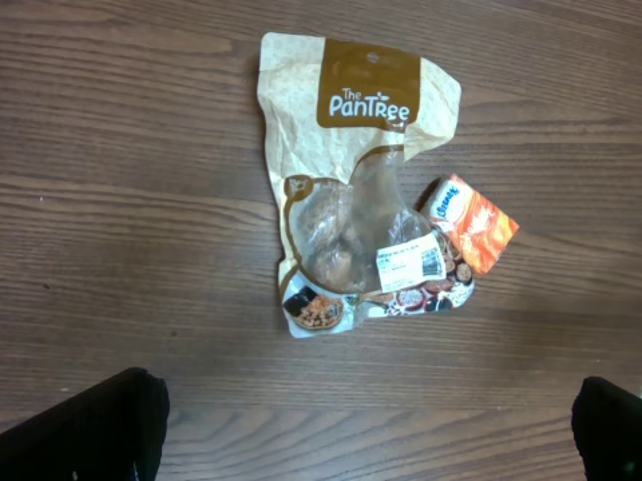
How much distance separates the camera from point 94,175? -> 33 centimetres
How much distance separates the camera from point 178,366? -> 33 centimetres
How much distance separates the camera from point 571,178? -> 38 centimetres
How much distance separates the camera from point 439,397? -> 36 centimetres
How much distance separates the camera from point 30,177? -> 32 centimetres
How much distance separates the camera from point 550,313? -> 38 centimetres
